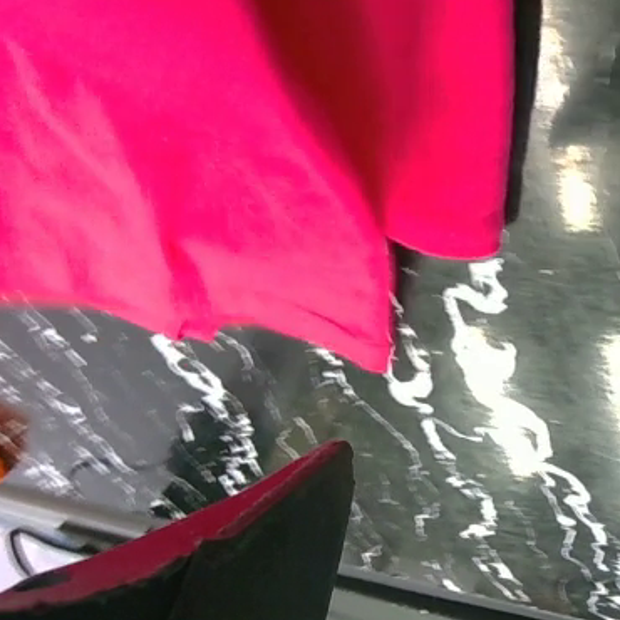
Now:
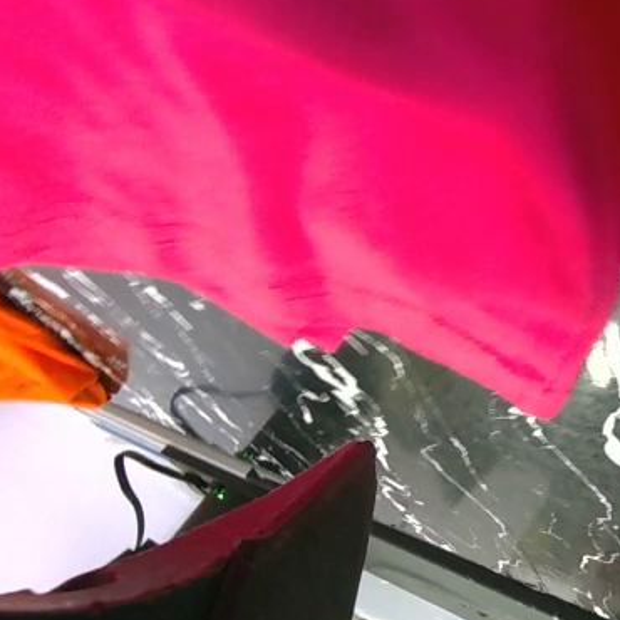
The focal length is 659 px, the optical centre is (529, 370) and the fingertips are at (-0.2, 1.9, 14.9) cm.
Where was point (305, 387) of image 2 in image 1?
[182, 401]
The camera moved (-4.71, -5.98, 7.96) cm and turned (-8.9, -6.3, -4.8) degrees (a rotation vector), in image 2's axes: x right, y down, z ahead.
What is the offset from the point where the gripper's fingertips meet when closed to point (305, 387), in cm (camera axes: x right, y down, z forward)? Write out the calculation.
Match in image 1: (182, 401)
Lens distortion: small
Without the rotation = (182, 401) rotated by (8.9, 6.3, 4.8) degrees = (270, 274)
Disparity in y = 274 − 387 = -113 px
Pixels from centre = 274 − 370 = -96 px
Depth = (focal length × move down − pixels from centre × move ahead) ÷ disparity = (659 × (-5.98) − (-96) × 7.96) ÷ (-113) = (-3940.82 − (-764.16)) ÷ (-113) = -3176.66 ÷ (-113) = 28.1 cm
Right of the camera = (x − centre x) × depth ÷ focal length = (305 − 529) × 28.1 ÷ 659 = -9.6 cm
Down from the camera = (y − centre y) × depth ÷ focal length = (387 − 370) × 28.1 ÷ 659 = 0.7 cm
Offset = (right, down, depth) − fingertips = (-9.6, 0.7, 28.1) − (-0.2, 1.9, 14.9) = (-9.4, -1.2, 13.2) cm
Would closing now pinch that exact spot? no
